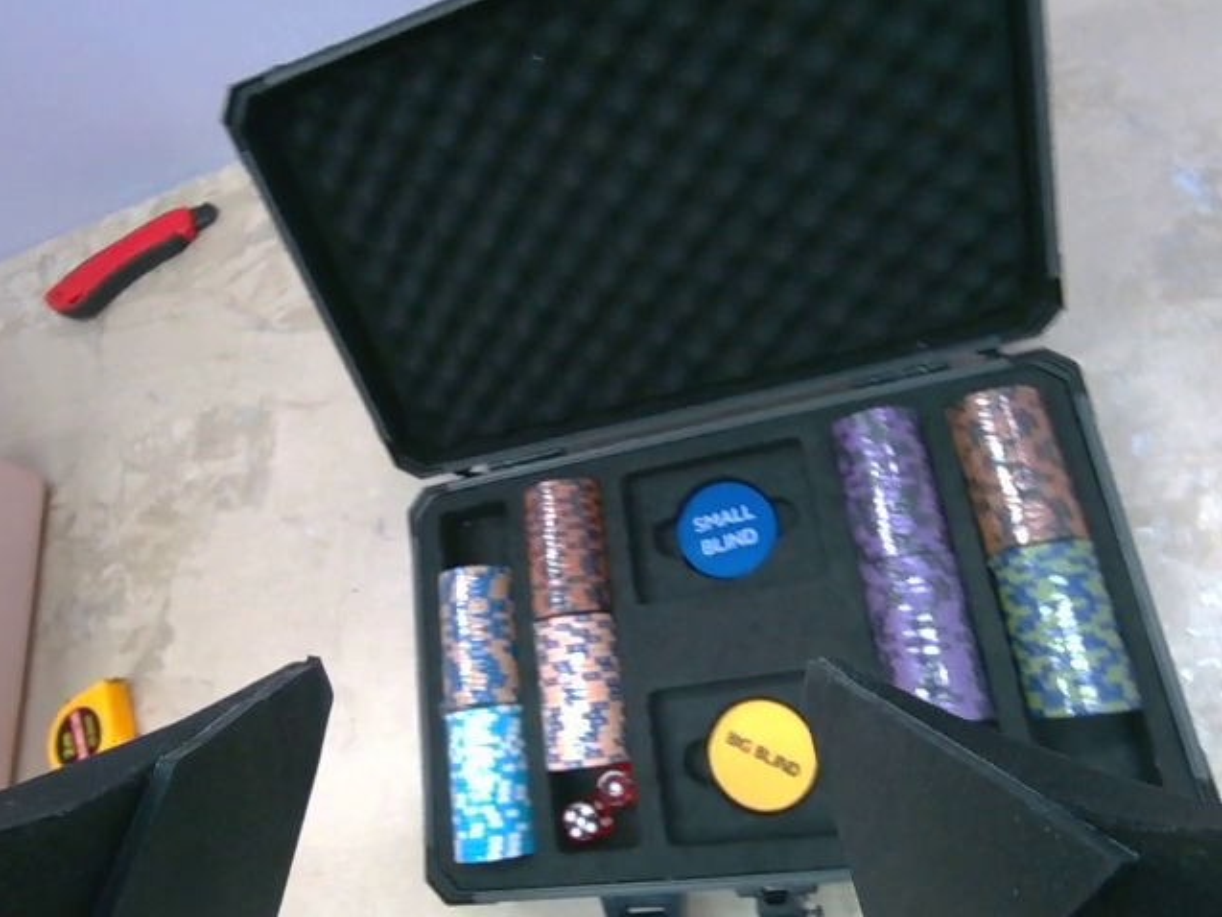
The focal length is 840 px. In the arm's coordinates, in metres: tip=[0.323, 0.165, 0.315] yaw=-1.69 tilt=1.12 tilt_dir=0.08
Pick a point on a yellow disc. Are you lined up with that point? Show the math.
Yellow disc: at (758, 749)
Spot straight below the gripper: (795, 732)
Offset right in the picture ≈ -0.013 m
Offset up in the picture ≈ -0.008 m
Picture right, in the arm's axes = (cos(yaw), sin(yaw)) = (cos(-1.69), sin(-1.69)) = (-0.119, -0.993)
Picture up, in the arm's axes = (-sin(yaw), cos(yaw)) = (0.993, -0.119)
Move = offset right * picture right + offset up * picture up = -0.013 * (-0.119, -0.993) + (-0.008) * (0.993, -0.119) = (-0.006, 0.014) m
New position = tip + move = (0.323, 0.165) + (-0.006, 0.014) = (0.317, 0.179) m
Length of the move = sqrt((-0.006)^2 + 0.014^2) = 0.015 m
Lined up (within 0.02 m)? 0.015 < 0.02, so yes
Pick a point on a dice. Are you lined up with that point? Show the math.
Dice: at (589, 822)
Spot straight below the gripper: (795, 732)
Offset right in the picture ≈ -0.091 m
Offset up in the picture ≈ -0.039 m
Picture right, in the arm's axes = (cos(yaw), sin(yaw)) = (cos(-1.69), sin(-1.69)) = (-0.119, -0.993)
Picture up, in the arm's axes = (-sin(yaw), cos(yaw)) = (0.993, -0.119)
Move = offset right * picture right + offset up * picture up = -0.091 * (-0.119, -0.993) + (-0.039) * (0.993, -0.119) = (-0.028, 0.095) m
New position = tip + move = (0.323, 0.165) + (-0.028, 0.095) = (0.295, 0.260) m
Length of the move = sqrt((-0.028)^2 + 0.095^2) = 0.099 m
Lined up (within 0.02 m)? 0.099 >= 0.02, so no
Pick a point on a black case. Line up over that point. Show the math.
Black case: at (668, 217)
Spot straight below the gripper: (795, 732)
Offset right in the picture ≈ -0.021 m
Offset up in the picture ≈ 0.223 m
Picture right, in the arm's axes = (cos(yaw), sin(yaw)) = (cos(-1.69), sin(-1.69)) = (-0.119, -0.993)
Picture up, in the arm's axes = (-sin(yaw), cos(yaw)) = (0.993, -0.119)
Move = offset right * picture right + offset up * picture up = -0.021 * (-0.119, -0.993) + 0.223 * (0.993, -0.119) = (0.224, -0.006) m
New position = tip + move = (0.323, 0.165) + (0.224, -0.006) = (0.547, 0.159) m
Length of the move = sqrt(0.224^2 + (-0.006)^2) = 0.224 m
Lined up to begin with (within 0.02 m)? 0.224 >= 0.02, so no
